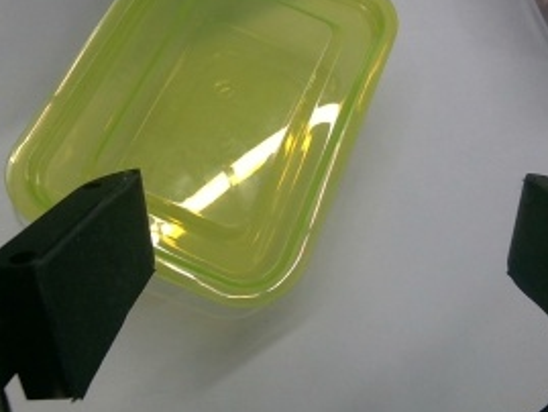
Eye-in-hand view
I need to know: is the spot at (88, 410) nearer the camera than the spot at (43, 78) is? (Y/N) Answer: Y.
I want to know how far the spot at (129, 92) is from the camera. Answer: 179 millimetres.
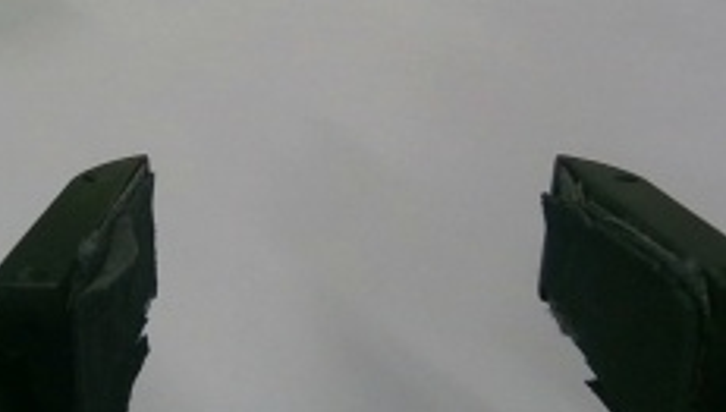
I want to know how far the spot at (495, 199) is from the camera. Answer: 197 millimetres.
